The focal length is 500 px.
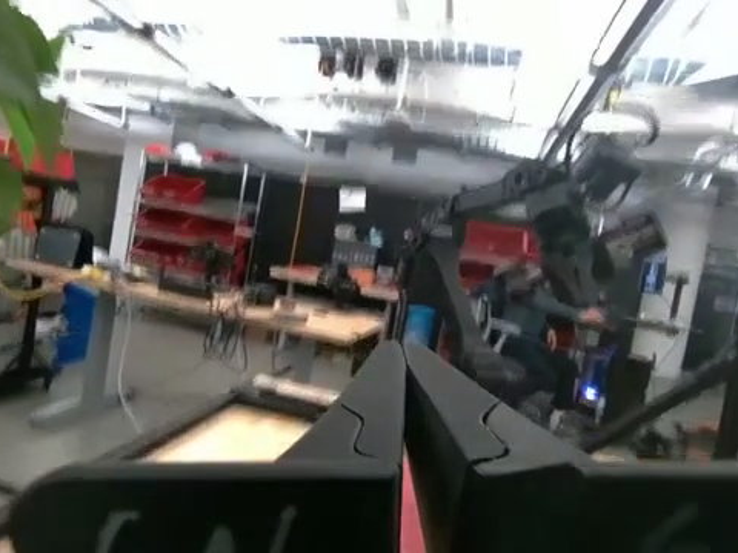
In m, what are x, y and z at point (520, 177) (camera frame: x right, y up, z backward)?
(0.211, 0.138, -0.701)

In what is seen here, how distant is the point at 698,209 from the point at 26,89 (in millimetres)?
5679

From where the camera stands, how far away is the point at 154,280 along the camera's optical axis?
2.537 metres

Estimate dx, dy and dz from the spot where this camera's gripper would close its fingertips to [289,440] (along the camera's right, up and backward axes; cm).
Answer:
(-12.3, -21.8, -60.7)

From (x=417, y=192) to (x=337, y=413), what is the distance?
5.396 meters

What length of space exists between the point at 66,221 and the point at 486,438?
326.0 centimetres

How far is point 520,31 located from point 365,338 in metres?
2.898

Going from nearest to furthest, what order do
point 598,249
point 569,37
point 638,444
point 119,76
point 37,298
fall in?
point 598,249 < point 638,444 < point 37,298 < point 569,37 < point 119,76

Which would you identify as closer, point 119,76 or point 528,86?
point 528,86

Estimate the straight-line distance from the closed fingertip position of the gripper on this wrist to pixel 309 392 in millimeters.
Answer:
859

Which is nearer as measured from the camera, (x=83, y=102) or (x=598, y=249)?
(x=598, y=249)

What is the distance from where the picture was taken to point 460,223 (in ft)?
2.887

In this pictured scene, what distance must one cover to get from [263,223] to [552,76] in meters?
3.143

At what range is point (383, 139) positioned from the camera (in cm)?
541.2

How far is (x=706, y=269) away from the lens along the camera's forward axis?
182.23 inches

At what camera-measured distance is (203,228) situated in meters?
5.291

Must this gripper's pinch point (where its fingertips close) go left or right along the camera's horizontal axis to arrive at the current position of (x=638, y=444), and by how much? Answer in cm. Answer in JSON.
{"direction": "right", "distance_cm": 130.9}

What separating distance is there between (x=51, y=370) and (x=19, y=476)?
1.120m

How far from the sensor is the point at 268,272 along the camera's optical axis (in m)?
5.357

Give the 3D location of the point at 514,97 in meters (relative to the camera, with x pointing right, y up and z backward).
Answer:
(1.338, 1.651, -4.621)

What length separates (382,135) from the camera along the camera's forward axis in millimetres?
5388

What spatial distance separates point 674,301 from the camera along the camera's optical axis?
420.4 centimetres

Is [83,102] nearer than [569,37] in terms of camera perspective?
No

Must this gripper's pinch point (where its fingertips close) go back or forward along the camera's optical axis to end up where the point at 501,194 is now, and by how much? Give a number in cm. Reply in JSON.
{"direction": "forward", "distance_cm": 64.5}

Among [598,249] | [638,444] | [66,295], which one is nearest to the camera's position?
[598,249]

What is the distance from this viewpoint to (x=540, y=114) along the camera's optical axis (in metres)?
4.836

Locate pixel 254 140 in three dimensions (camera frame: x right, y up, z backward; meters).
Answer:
(-1.259, 1.491, -5.444)
